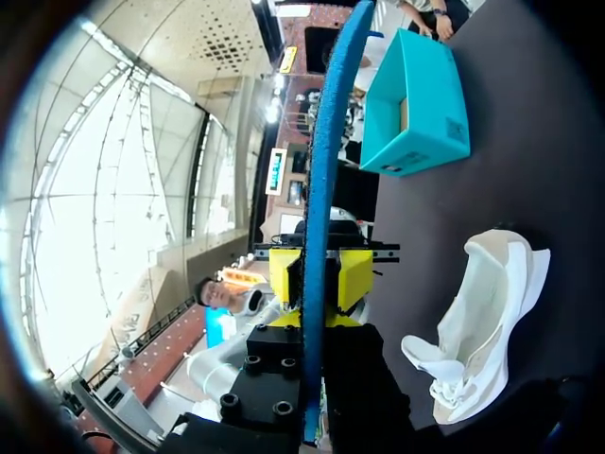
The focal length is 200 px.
Tell me the distance from the viewpoint to the point at (190, 141). Answer in feet. Leave out the unit.
15.6

Is the shoe located at (473, 331) more distant from the camera than 0.3 feet? Reply YES or NO.
YES

which one is more distant the point at (174, 315) or the black insole located at (331, 142)
point at (174, 315)

How far do you reckon the black insole located at (331, 142) is from the point at (198, 169) (feet)? Leave out the unit.
21.9

Give the 3D distance separating the shoe located at (473, 331) and the point at (441, 373). Answer in feet. Leave out the unit.
0.3

Depth reading at the point at (198, 169) (feet)? Leave out the unit.
17.3

checking depth order, the point at (240, 152) or the point at (270, 194) nearer the camera?
point at (240, 152)

Please verify whether the lens is less than 30 feet from the point at (198, 244). Reply YES or NO.
YES

